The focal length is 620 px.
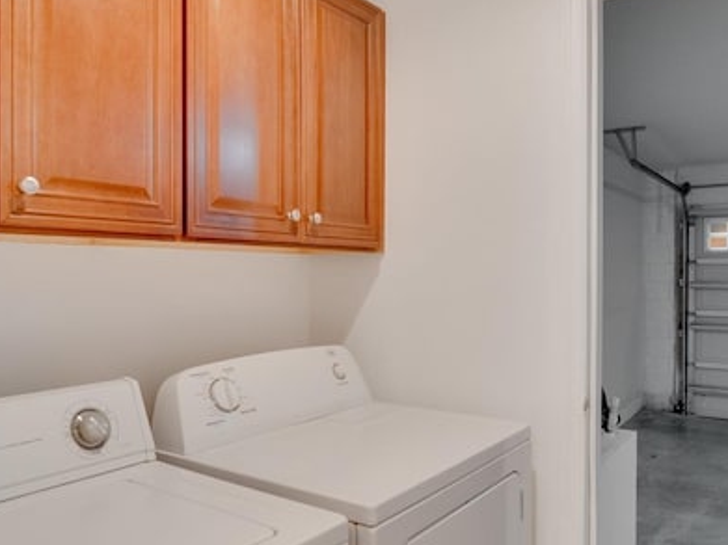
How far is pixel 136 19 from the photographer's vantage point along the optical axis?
1295 mm

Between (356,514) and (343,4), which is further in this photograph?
(343,4)

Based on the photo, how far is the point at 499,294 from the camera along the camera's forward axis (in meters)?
1.85

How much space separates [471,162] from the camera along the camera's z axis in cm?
190

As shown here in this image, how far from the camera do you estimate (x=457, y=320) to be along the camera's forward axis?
1.93m

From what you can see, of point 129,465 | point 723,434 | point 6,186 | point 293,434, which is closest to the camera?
point 6,186

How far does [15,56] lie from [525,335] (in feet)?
4.63

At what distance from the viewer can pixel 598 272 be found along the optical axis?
176 cm

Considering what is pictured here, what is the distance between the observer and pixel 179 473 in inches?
52.1

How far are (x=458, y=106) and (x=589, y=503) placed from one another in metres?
1.23

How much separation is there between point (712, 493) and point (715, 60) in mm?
2772

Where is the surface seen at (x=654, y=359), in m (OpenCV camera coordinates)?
(3.22, 0.97, 6.82)

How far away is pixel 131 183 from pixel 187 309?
0.69 m

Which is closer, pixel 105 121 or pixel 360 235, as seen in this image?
pixel 105 121

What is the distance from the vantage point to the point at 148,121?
1.31 m

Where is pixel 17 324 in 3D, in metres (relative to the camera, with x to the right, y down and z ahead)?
(-0.83, 0.13, 1.48)

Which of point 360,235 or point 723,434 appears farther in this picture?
point 723,434

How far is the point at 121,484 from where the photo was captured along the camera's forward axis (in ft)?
4.13

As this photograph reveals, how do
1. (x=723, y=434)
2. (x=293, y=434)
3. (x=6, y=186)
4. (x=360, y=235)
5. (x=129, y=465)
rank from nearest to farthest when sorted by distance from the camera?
1. (x=6, y=186)
2. (x=129, y=465)
3. (x=293, y=434)
4. (x=360, y=235)
5. (x=723, y=434)

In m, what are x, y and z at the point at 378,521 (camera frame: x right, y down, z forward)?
(0.03, 0.46, 1.13)

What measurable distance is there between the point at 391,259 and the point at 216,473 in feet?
3.15

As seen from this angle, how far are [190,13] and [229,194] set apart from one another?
41 centimetres

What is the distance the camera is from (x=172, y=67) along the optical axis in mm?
1363
